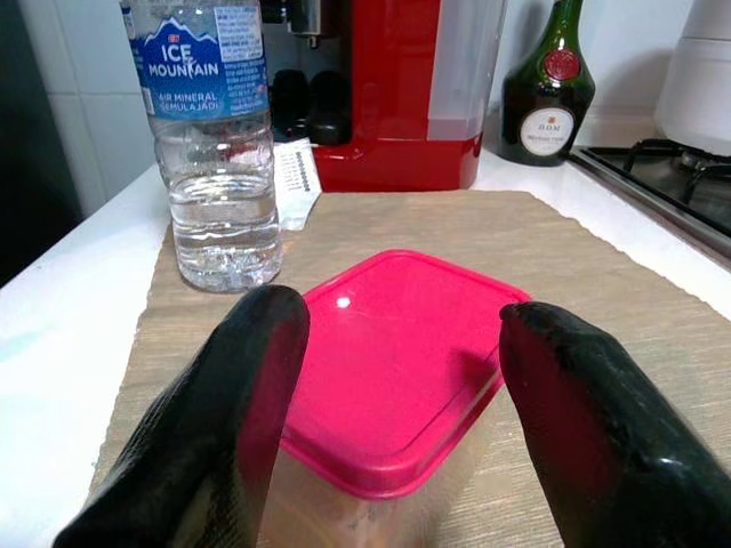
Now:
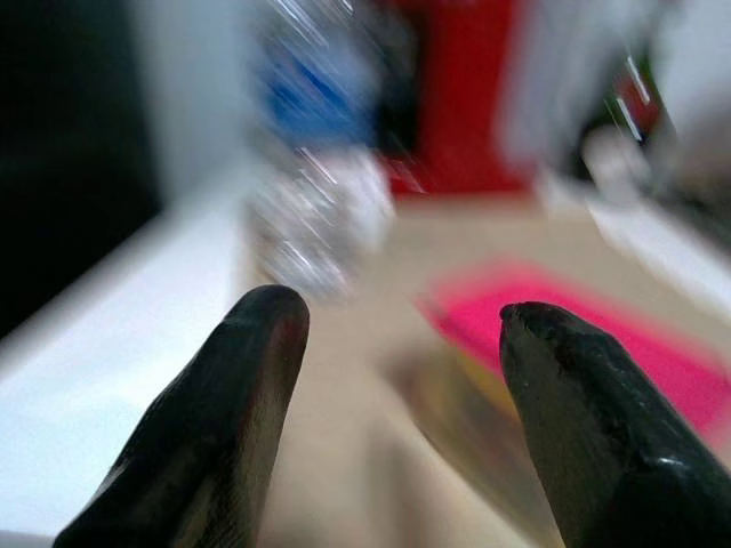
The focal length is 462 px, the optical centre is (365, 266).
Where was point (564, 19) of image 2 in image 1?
out of view
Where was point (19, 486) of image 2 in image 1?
out of view
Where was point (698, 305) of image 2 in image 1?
[634, 262]
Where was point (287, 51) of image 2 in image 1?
[165, 19]
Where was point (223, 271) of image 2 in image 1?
[136, 276]
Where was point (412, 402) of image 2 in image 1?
hidden
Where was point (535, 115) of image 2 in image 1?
[462, 83]
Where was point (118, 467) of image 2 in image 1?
on the gripper
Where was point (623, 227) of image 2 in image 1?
[559, 191]
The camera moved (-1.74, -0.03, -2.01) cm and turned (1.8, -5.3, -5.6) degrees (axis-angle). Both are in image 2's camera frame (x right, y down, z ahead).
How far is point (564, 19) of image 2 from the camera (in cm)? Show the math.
In image 1: out of view, so can't triangulate
Estimated depth ≈ 38.1 cm
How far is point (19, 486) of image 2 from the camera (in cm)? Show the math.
In image 1: out of view, so can't triangulate
Estimated depth ≈ 17.1 cm
